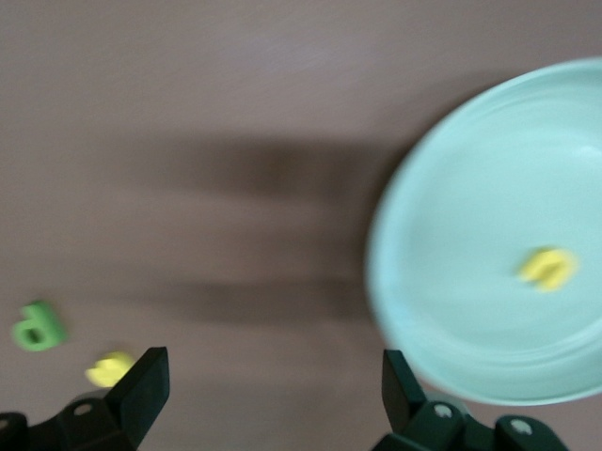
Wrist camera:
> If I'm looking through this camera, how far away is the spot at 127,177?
21.3 cm.
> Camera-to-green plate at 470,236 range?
21.4 cm.
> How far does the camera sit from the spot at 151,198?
21.6 cm.
